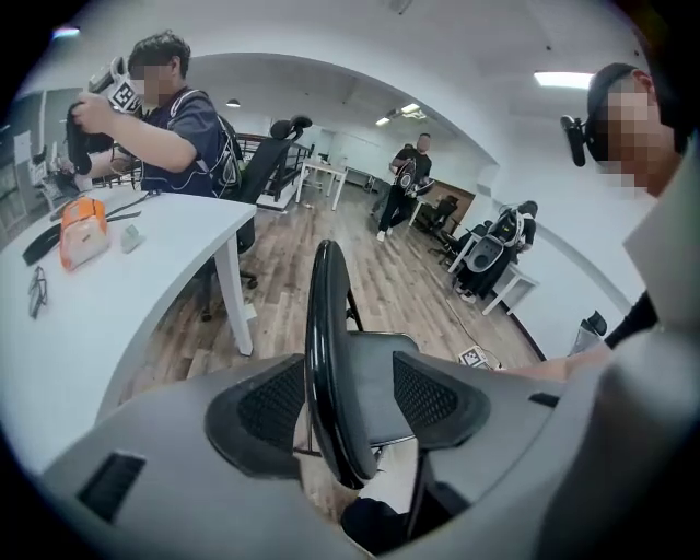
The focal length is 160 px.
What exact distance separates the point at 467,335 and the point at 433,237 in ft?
10.363

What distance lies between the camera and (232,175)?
60.1 centimetres

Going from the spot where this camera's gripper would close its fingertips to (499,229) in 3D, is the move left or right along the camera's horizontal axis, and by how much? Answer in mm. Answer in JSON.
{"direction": "right", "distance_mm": 1733}

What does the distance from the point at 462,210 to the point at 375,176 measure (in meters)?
3.442

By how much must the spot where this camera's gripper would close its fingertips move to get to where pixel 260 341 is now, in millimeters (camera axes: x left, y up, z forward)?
(517, -337, 726)

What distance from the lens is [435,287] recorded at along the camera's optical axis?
78.17 inches

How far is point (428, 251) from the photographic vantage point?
117.72 inches

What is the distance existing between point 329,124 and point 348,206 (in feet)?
12.948

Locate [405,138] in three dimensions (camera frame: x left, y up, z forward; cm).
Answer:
(-185.6, 454.4, 442.7)

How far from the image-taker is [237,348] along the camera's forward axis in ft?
2.508

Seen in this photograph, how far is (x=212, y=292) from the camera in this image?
0.942 metres

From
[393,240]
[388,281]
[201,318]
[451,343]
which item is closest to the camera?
[201,318]

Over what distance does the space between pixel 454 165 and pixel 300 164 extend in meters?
3.924

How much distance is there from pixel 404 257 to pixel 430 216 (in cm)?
218.5

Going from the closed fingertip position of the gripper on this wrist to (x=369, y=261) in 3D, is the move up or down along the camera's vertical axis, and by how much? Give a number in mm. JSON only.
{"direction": "up", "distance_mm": 196}

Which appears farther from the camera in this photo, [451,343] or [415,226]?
[415,226]

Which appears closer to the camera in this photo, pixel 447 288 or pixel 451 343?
pixel 451 343

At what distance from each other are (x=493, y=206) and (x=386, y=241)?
229.2 cm

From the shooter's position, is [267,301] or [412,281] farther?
[412,281]

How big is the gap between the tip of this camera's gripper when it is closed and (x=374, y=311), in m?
1.259

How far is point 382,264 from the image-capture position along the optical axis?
200.2 centimetres

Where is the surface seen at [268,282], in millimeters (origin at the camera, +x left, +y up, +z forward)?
(630, -69, 1198)

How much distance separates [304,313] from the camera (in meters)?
1.094

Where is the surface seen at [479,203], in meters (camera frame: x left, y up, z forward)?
(-2.656, 1.433, 2.702)

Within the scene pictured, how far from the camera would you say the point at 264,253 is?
145.1 cm

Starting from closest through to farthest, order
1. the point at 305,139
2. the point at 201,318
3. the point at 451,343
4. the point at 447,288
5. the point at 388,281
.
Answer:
1. the point at 201,318
2. the point at 451,343
3. the point at 388,281
4. the point at 447,288
5. the point at 305,139

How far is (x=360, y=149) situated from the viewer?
16.453ft
